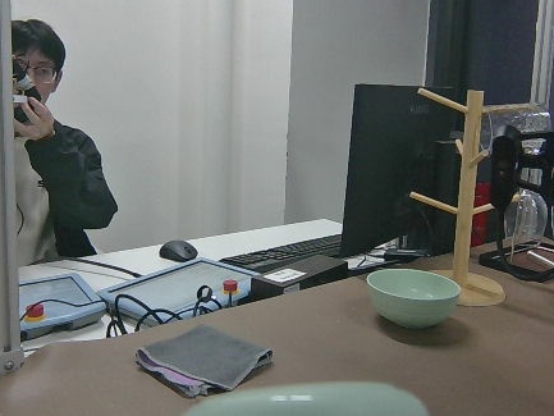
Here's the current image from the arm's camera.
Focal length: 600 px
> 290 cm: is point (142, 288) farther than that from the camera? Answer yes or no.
No.
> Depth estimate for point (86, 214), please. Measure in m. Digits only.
1.381
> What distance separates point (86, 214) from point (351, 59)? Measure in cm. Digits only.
168.4
